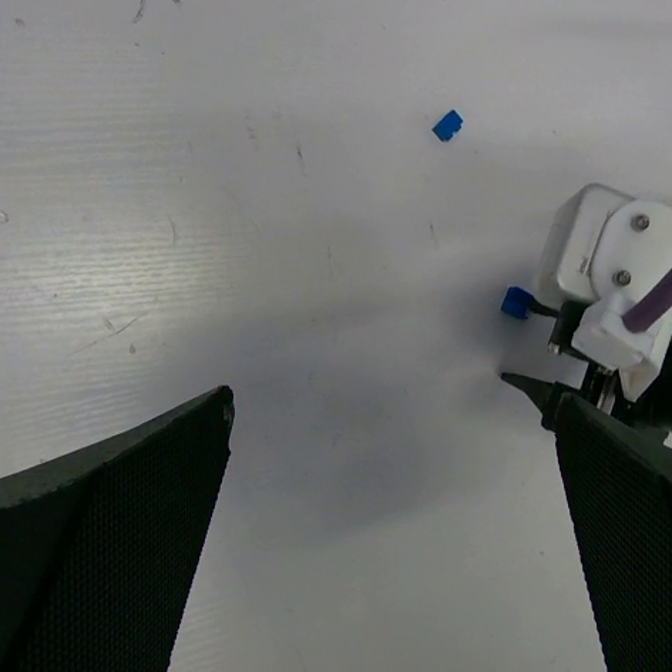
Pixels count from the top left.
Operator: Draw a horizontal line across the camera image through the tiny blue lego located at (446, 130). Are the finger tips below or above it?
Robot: Below.
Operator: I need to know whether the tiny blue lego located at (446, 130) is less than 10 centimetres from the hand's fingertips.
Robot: No.
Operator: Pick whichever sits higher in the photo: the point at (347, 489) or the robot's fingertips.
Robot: The robot's fingertips.
